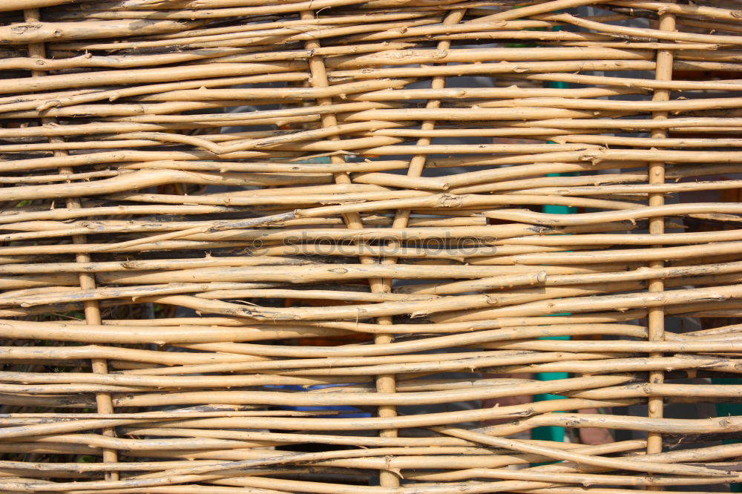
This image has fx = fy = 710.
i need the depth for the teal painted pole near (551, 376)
Maybe 138.3 centimetres.

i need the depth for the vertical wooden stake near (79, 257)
Maybe 100.4 centimetres.

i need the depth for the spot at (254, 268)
Maybe 98.8 centimetres.

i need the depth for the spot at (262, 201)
Maybe 98.1 centimetres.

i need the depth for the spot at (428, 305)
Maybe 97.6 centimetres.

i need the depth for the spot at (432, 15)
Maybe 99.7 centimetres.

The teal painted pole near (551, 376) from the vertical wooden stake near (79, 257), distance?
About 88.6 centimetres apart.

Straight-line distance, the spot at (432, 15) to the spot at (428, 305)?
Around 40.7 centimetres.

